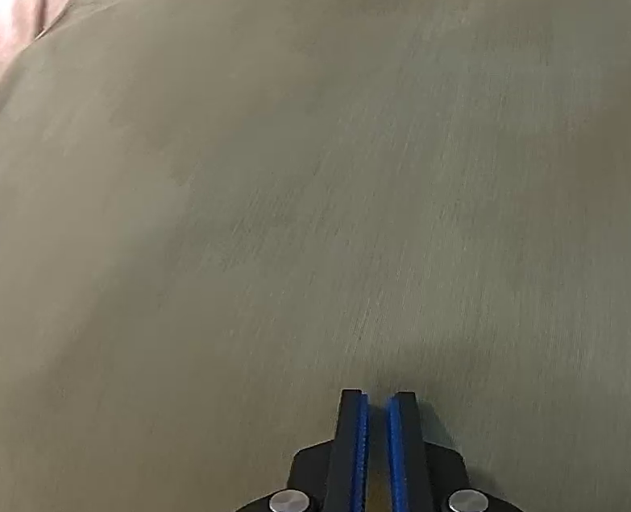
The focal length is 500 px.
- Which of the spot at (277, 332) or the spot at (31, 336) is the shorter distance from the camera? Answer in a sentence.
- The spot at (277, 332) sits closer.
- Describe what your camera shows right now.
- Your black gripper fingers with blue inner pads are over a broad, smooth greyish-olive surface, with a bit of something pink in the top left corner.
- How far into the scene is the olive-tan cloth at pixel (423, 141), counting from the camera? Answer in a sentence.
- The olive-tan cloth at pixel (423, 141) sits about 0.154 metres away.
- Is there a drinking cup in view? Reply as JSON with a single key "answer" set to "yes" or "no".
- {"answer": "no"}
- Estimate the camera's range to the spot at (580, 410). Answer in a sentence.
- I'd say 0.109 metres.
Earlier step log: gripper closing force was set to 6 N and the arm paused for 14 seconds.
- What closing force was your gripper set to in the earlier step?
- The gripper closing force was set to 6 N.
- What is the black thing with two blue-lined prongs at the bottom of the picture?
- Your gripper
